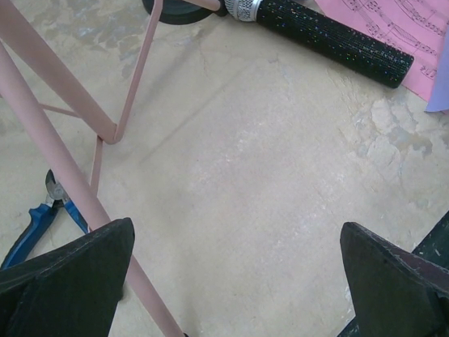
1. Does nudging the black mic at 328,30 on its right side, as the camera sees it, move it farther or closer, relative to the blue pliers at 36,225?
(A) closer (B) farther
(A) closer
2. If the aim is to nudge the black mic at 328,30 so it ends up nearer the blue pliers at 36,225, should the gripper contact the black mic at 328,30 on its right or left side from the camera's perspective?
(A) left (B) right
(B) right
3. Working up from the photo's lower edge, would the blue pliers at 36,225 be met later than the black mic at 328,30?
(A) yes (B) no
(B) no
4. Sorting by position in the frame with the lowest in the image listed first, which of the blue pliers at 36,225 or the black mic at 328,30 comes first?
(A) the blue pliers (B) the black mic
(A) the blue pliers
